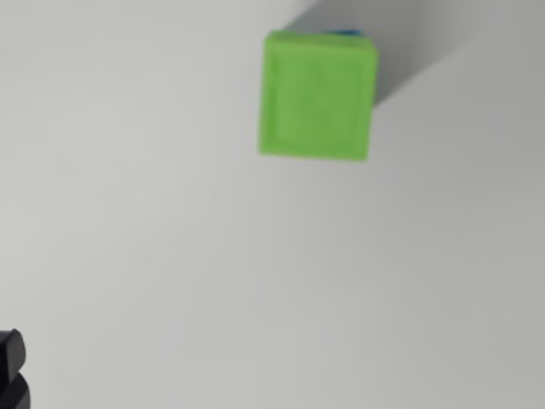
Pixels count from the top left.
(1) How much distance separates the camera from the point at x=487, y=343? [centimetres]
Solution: Looks like 47.5 cm.
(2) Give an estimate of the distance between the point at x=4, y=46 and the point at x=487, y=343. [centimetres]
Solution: Just about 36.9 cm.
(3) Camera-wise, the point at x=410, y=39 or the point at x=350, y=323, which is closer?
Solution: The point at x=410, y=39, by the look of it.
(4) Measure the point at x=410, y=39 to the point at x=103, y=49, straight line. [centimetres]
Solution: 18.6 cm or so.
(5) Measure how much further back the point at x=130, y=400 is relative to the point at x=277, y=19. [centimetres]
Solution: By about 9.7 cm.
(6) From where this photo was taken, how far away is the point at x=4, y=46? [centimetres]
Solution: 42.5 cm.
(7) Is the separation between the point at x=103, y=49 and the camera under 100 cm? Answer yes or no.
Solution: Yes.
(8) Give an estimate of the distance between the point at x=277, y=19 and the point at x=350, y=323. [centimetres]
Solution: Estimated: 21.1 cm.
